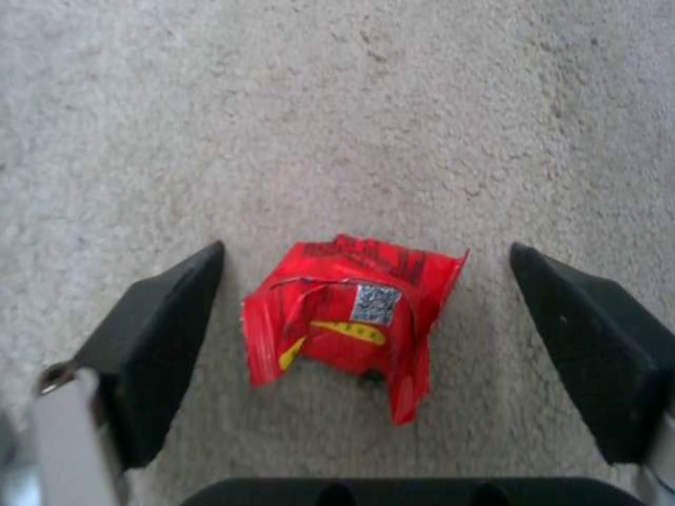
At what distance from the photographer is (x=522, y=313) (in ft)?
0.418

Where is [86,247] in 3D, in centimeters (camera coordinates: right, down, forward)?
(-8.3, -0.1, 11.1)

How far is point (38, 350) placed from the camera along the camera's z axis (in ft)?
0.342

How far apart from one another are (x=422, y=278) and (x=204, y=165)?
0.082 m

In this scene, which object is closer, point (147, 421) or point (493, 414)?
point (147, 421)

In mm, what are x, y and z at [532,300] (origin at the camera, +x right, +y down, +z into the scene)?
(63, 12, 111)

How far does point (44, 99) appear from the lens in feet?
0.388

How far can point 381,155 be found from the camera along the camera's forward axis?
13.3 centimetres

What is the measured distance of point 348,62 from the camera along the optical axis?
0.457 ft

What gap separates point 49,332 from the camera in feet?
0.346

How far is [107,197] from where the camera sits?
11.5cm

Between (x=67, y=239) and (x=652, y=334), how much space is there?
6.41 inches

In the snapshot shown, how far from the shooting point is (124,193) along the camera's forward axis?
11.6 cm

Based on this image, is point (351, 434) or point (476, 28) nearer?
point (351, 434)

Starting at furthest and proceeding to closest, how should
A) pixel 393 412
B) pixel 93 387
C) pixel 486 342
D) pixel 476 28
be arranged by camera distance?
pixel 476 28 → pixel 486 342 → pixel 393 412 → pixel 93 387

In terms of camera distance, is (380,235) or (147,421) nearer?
(147,421)

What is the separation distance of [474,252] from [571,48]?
0.310ft

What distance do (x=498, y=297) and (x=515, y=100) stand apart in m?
0.067

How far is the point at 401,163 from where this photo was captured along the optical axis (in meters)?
0.133

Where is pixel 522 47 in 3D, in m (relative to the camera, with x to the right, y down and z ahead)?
(0.083, -0.070, 0.153)

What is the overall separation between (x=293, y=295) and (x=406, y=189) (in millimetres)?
58

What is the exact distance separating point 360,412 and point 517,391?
0.188ft

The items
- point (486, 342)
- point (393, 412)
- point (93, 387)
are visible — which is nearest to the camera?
point (93, 387)
